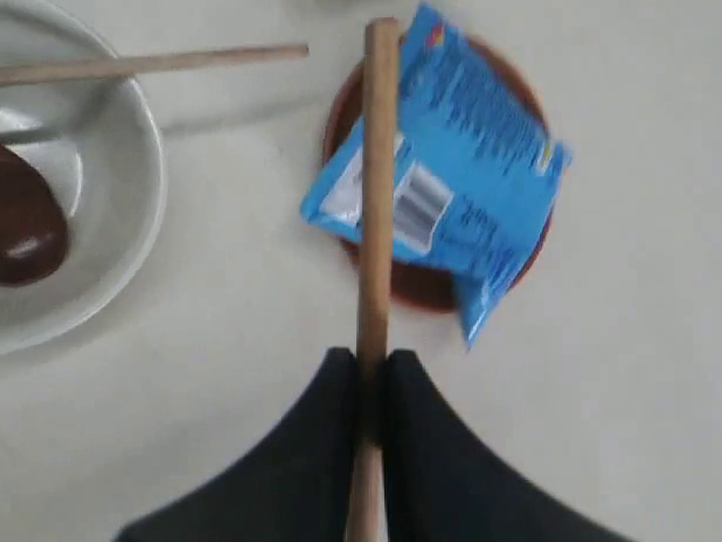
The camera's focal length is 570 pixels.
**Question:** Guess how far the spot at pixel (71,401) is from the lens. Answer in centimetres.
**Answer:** 25.3 cm

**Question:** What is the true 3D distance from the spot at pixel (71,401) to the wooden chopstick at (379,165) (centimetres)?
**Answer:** 20.9 cm

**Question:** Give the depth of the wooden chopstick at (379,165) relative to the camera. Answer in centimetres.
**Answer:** 10.8 cm

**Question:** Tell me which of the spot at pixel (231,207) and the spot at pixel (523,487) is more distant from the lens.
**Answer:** The spot at pixel (231,207)

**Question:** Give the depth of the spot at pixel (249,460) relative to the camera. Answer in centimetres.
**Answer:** 7.4 cm

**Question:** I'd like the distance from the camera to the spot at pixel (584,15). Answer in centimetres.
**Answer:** 37.5 cm

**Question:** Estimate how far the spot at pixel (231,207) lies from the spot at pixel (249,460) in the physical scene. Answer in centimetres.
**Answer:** 21.9 cm

